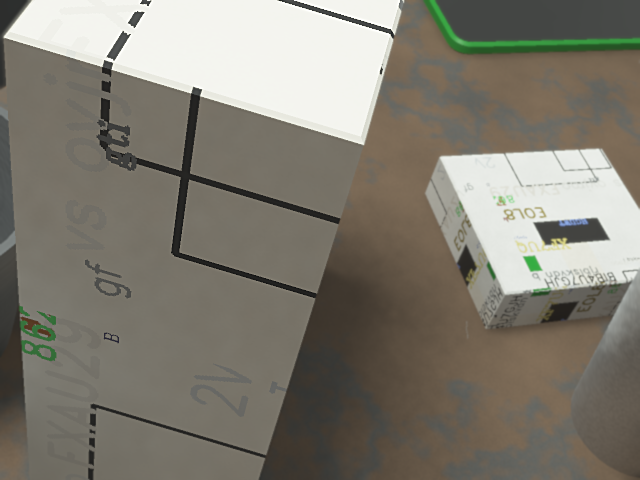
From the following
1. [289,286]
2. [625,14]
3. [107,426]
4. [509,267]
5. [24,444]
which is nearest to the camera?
[289,286]

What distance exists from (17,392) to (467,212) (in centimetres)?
19.7

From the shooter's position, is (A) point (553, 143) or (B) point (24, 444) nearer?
(B) point (24, 444)

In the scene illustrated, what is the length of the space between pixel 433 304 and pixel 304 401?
0.255ft

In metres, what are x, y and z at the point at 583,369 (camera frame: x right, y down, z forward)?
(0.110, 0.054, 0.399)

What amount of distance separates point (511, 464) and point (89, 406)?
192 mm

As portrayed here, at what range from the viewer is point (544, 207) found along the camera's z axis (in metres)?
0.422

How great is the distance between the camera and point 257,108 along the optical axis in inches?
5.88

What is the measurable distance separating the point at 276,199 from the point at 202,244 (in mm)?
20

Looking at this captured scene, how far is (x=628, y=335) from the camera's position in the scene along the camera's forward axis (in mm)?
332

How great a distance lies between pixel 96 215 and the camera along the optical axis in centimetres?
17.5

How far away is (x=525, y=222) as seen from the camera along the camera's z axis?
0.413 m

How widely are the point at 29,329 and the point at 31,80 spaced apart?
0.070 meters

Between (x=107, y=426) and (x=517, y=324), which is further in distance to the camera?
(x=517, y=324)

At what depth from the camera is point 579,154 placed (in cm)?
45.1

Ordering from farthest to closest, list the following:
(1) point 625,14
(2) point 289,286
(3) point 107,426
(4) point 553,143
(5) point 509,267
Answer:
1. (1) point 625,14
2. (4) point 553,143
3. (5) point 509,267
4. (3) point 107,426
5. (2) point 289,286

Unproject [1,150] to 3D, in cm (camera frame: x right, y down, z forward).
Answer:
(-10.9, -3.1, 32.7)

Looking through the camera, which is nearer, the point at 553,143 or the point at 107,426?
the point at 107,426

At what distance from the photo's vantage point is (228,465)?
0.753 feet

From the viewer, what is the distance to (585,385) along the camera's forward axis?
369 mm

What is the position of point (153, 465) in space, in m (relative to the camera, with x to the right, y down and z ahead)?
(-0.041, 0.056, 0.237)

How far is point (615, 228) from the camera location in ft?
1.384

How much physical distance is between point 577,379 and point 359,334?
9.3 cm
